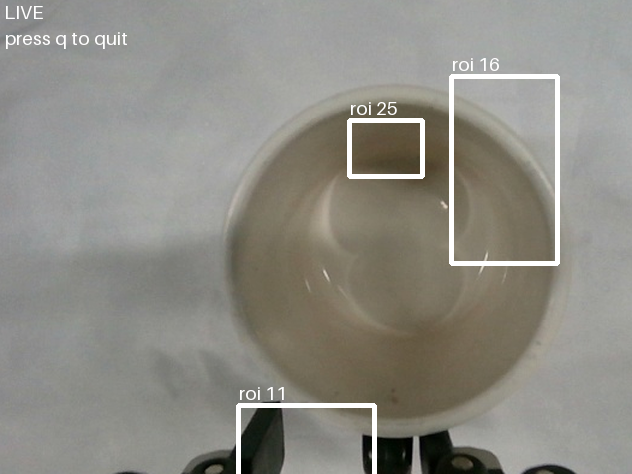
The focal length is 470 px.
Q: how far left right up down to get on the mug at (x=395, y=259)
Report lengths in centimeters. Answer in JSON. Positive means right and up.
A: {"right_cm": 1.8, "up_cm": 5.4}
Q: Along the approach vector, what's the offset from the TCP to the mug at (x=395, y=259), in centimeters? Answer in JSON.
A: {"value_cm": 3.7}
